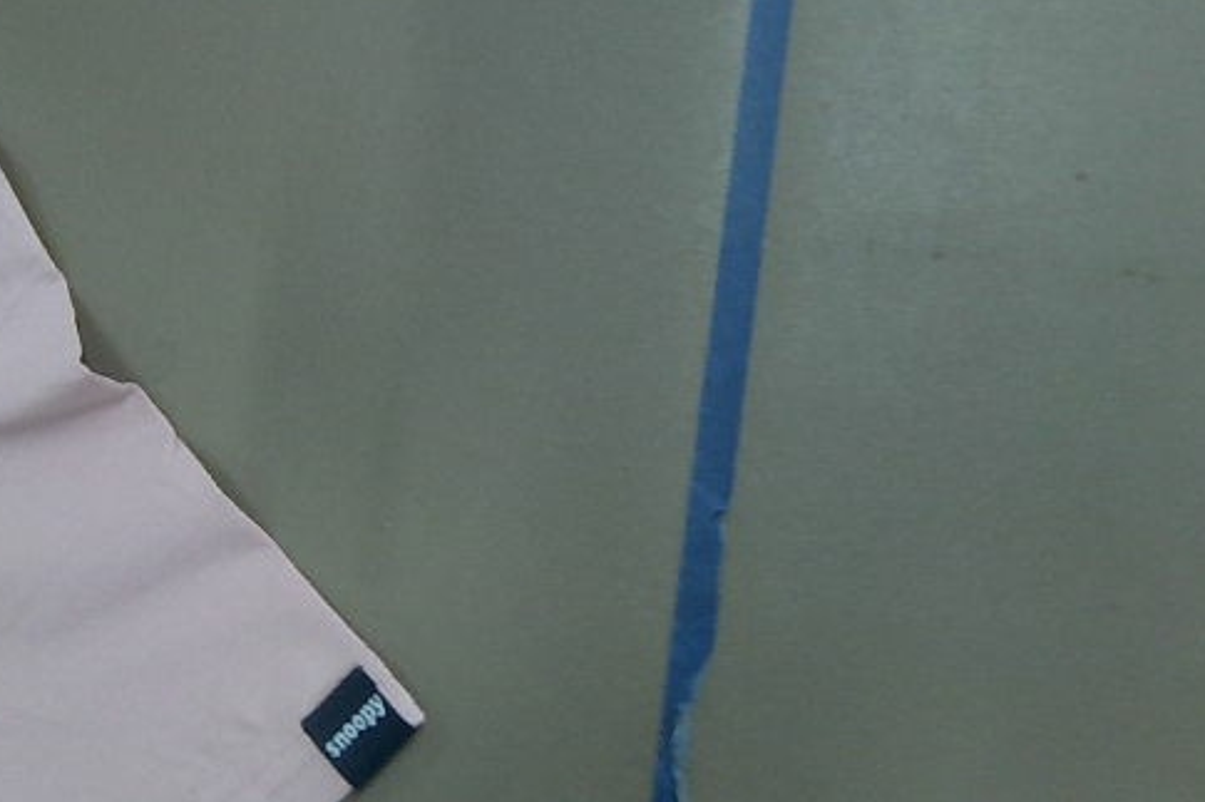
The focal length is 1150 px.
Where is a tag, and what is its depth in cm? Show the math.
Location: (356, 728)
Endpoints: (327, 698), (389, 760)
Apparent span = sqrt((389 - 327)^2 + (760 - 698)^2) = 88 px
Actual span: about 2.0 cm
Distance = focal length * actual span / apparent span = 1150 * 2.0 / 88 = 26.1 cm
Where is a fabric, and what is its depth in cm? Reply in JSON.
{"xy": [26, 666], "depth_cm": 27.9}
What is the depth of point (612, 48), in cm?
29.0
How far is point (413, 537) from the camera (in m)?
0.273
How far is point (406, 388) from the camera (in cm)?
28.0
